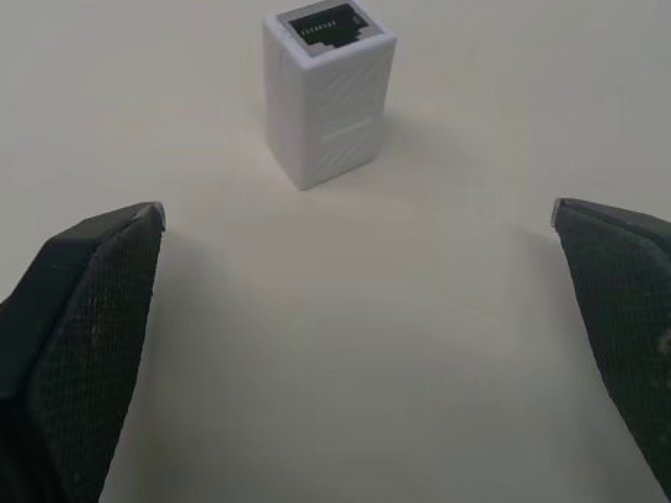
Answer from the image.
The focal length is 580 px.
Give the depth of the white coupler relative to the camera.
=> 10.1 cm.
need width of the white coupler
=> 2.3 cm.
